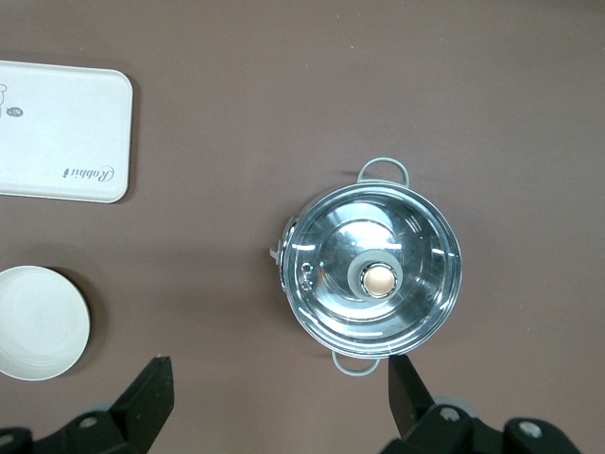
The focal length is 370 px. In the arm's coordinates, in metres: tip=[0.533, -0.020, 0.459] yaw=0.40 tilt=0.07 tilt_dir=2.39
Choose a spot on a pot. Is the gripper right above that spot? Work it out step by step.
Pot: pixel (369, 259)
Where the gripper would land: (302, 258)
Offset right in the image ≈ 0.085 m
Offset up in the image ≈ 0.006 m
Image right, in the arm's axes = (cos(yaw), sin(yaw)) = (cos(0.40), sin(0.40)) = (0.921, 0.389)
Image up, in the arm's axes = (-sin(yaw), cos(yaw)) = (-0.389, 0.921)
Move = offset right * image right + offset up * image up = 0.085 * (0.921, 0.389) + 0.006 * (-0.389, 0.921) = (0.076, 0.039) m
New position = tip + move = (0.533, -0.020) + (0.076, 0.039) = (0.609, 0.019) m
Distance to move = sqrt(0.076^2 + 0.039^2) = 0.085 m
Lined up (within 0.02 m)? 0.085 >= 0.02, so no
